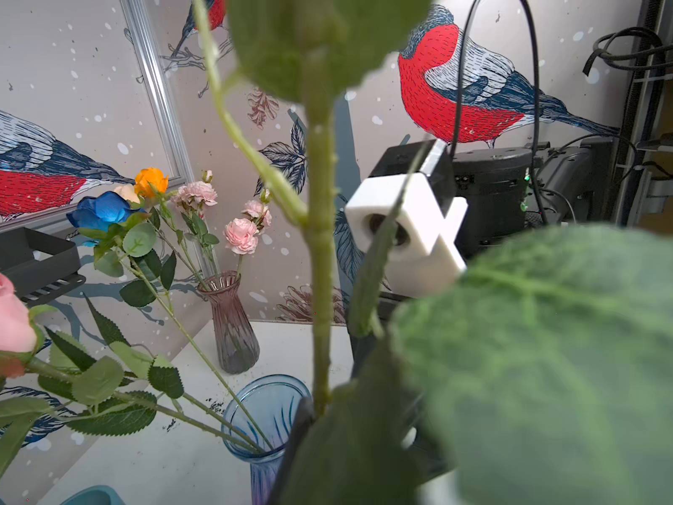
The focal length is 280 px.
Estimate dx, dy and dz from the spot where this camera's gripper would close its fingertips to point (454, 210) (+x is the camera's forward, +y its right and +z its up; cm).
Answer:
(4.2, 6.2, 6.7)

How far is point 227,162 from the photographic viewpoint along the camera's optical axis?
0.746 metres

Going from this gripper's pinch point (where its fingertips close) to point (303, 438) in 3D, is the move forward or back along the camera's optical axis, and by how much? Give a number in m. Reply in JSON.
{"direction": "back", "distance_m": 0.021}

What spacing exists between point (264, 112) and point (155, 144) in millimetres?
318

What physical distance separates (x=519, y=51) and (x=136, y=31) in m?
0.850

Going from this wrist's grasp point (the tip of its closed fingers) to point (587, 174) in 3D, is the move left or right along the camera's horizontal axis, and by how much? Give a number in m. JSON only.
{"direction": "right", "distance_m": 0.311}

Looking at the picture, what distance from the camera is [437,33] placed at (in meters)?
0.545

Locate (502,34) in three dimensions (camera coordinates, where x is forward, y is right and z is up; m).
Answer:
(0.534, 0.303, 0.375)

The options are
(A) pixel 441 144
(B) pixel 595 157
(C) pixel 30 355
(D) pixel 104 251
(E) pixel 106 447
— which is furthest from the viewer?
(E) pixel 106 447

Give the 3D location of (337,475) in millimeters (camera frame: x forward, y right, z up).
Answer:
(64, 0, -46)

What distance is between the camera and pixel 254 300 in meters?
0.922

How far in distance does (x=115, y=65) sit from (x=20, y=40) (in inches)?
6.80

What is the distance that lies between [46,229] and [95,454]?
0.413 meters

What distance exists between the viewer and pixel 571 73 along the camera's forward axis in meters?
0.546

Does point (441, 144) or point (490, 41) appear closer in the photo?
point (441, 144)

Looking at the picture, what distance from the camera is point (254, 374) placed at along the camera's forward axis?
670mm

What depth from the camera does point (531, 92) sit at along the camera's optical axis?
56.4cm

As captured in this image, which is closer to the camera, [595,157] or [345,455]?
[345,455]

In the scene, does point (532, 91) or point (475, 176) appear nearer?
point (475, 176)

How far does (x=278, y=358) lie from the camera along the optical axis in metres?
0.713

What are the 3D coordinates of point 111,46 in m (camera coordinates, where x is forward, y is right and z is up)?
(0.609, -0.521, 0.445)

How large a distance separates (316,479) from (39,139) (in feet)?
2.415

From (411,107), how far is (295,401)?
0.561m

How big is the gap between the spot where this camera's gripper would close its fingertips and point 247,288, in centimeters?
86.0

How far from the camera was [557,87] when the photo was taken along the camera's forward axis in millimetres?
557

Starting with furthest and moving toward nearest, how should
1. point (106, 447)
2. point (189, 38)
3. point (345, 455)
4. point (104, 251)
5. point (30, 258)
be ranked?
point (189, 38), point (106, 447), point (30, 258), point (104, 251), point (345, 455)

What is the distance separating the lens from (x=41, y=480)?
0.479m
